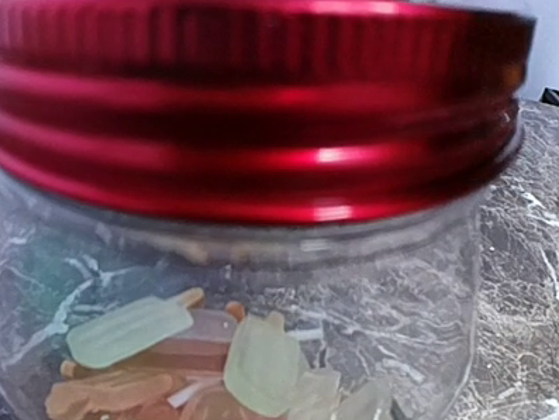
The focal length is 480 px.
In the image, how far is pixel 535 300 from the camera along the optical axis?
0.206m

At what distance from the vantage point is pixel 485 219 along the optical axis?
26.5 centimetres

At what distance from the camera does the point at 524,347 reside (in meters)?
0.181

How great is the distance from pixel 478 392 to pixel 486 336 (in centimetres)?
3.2

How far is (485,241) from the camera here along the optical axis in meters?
0.244

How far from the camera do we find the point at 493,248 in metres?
0.240

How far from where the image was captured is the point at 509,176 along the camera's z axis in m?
0.316

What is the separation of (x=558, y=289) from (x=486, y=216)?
6.6 centimetres

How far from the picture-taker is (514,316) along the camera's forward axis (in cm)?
19.7

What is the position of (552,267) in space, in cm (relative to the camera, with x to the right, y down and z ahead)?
(14.7, 3.1, 23.1)

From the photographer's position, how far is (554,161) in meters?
0.349

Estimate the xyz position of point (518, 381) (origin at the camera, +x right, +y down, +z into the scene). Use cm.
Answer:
(9.4, 6.6, 16.6)

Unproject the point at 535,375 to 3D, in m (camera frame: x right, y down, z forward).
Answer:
(0.103, 0.066, 0.168)

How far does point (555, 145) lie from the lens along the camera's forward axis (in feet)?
1.242
